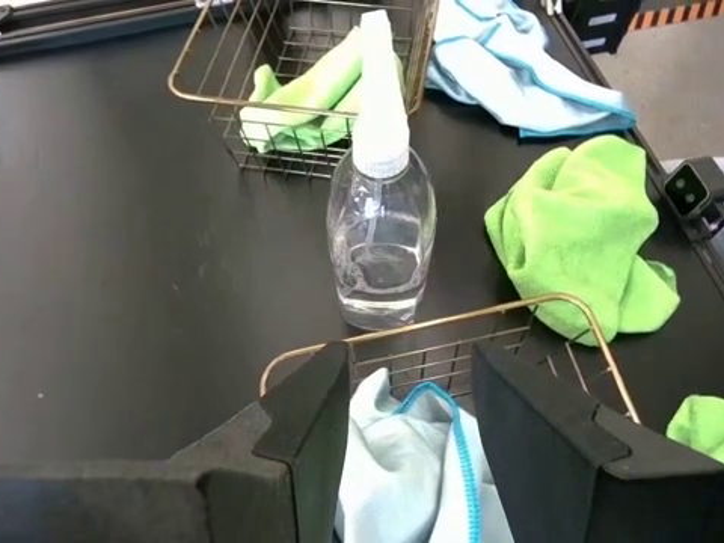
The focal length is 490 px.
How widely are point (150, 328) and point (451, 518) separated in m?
0.317

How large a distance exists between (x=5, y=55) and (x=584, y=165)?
0.716 metres

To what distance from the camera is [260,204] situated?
0.517 m

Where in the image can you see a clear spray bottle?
[379,227]

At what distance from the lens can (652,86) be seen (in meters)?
1.725

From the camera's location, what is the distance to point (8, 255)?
1.630 feet

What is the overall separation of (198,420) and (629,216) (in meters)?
0.418

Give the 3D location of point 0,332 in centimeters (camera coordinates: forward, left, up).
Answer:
(45.8, 33.9, -5.7)

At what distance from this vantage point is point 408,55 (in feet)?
1.840

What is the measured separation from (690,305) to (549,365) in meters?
0.150

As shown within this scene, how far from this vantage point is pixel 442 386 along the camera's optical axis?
422mm

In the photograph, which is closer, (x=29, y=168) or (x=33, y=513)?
(x=33, y=513)

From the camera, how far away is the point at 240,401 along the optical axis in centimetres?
42.1

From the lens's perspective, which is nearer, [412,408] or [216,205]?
[412,408]

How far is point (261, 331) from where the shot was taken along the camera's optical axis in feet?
1.481

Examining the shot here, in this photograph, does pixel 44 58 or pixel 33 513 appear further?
pixel 44 58

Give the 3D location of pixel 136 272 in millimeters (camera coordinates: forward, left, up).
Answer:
(483, 222, -1)

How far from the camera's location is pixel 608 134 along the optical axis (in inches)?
21.31
